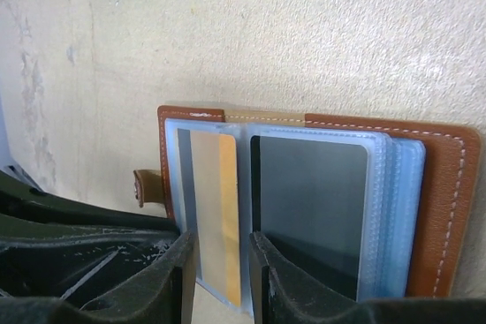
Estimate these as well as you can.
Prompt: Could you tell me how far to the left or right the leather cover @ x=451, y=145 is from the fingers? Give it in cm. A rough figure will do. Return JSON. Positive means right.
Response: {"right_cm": 6}

